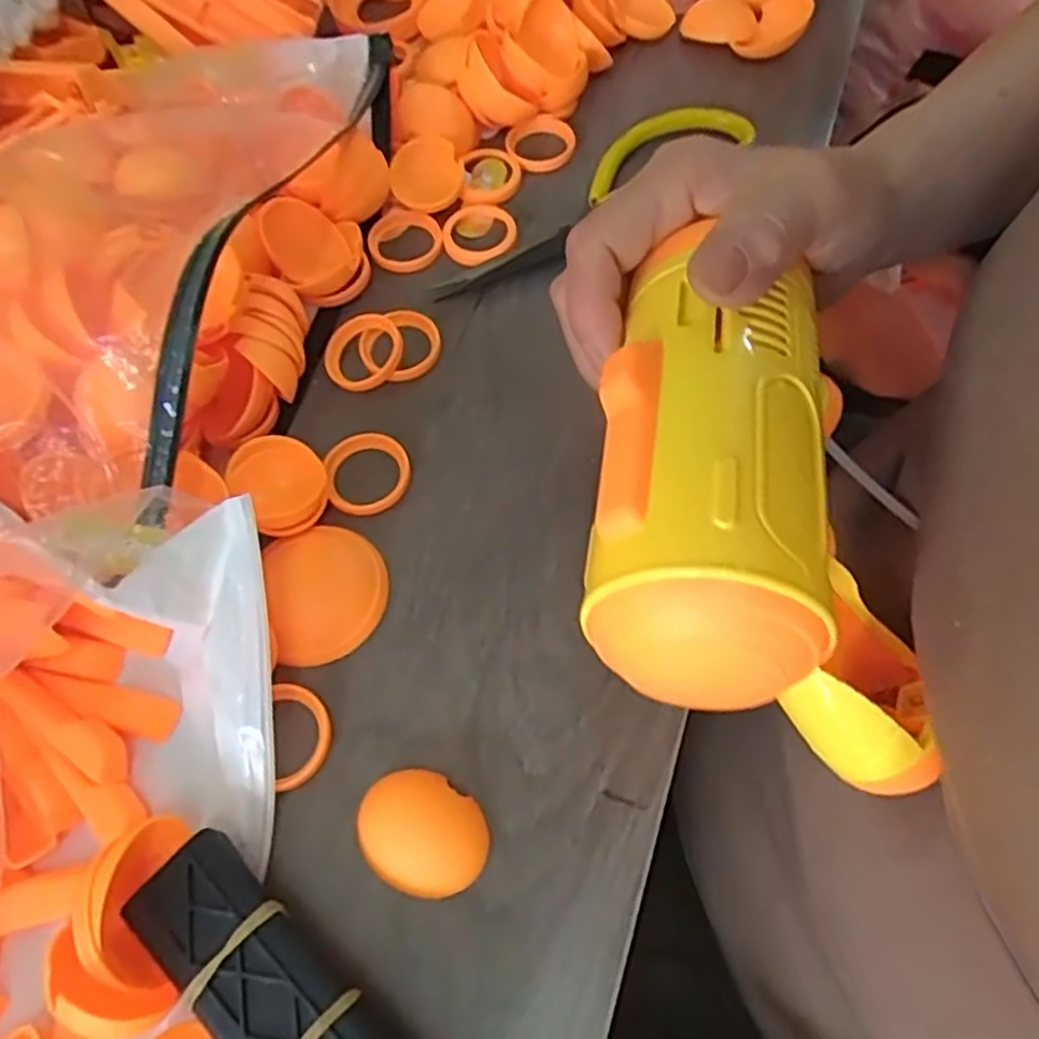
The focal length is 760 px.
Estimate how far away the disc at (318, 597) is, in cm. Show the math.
Edge pixels: (324, 525), (324, 665)
Physical size ≈ 5.2 cm
Apparent size = 665 − 525 = 140 px
Distance from the camera = focal length × physical size / apparent size = 760 × 5.2 / 140 = 28.2 cm
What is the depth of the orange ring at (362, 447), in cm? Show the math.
Edge pixels: (326, 474), (412, 474)
Physical size ≈ 3.4 cm
Apparent size = 412 − 326 = 86 px
Distance from the camera = focal length × physical size / apparent size = 760 × 3.4 / 86 = 30.0 cm
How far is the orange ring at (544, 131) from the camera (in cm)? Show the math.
Edge pixels: (504, 144), (576, 144)
Physical size ≈ 3.7 cm
Apparent size = 576 − 504 = 72 px
Distance from the camera = focal length × physical size / apparent size = 760 × 3.7 / 72 = 39.1 cm
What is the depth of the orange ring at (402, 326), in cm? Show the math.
Edge pixels: (412, 309), (412, 380)
Physical size ≈ 3.1 cm
Apparent size = 380 − 309 = 71 px
Distance from the camera = focal length × physical size / apparent size = 760 × 3.1 / 71 = 33.2 cm
